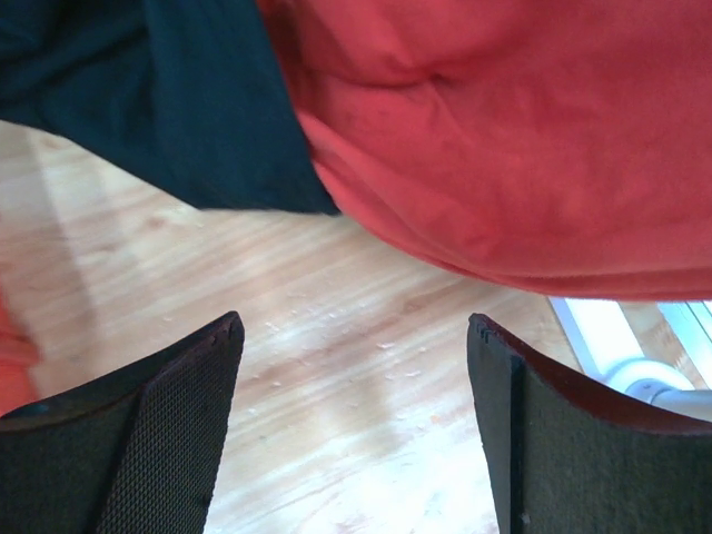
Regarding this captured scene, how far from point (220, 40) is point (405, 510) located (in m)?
0.257

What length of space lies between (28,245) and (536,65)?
29.5 cm

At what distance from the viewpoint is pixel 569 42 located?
214mm

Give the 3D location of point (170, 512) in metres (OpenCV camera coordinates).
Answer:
(-0.037, 0.050, 0.098)

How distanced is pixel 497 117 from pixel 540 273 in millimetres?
135

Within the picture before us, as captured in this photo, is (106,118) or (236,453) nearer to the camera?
(236,453)

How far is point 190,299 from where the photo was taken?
10.88 inches

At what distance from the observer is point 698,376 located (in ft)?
0.954

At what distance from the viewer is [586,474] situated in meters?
0.066

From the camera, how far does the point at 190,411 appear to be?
10.8cm

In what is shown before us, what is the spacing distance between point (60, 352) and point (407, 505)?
204 millimetres

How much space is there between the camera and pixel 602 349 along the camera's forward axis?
0.266m

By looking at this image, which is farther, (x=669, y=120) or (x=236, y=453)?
(x=236, y=453)

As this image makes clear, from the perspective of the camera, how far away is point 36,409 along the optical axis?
0.078 meters

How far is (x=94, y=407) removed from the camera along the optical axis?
7.8 centimetres

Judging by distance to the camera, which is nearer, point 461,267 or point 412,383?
point 461,267

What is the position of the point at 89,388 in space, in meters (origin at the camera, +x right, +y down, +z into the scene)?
(-0.049, 0.022, 0.089)

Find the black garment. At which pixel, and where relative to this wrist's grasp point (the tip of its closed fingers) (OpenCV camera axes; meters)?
(186, 100), offset (-0.086, -0.103, 0.094)
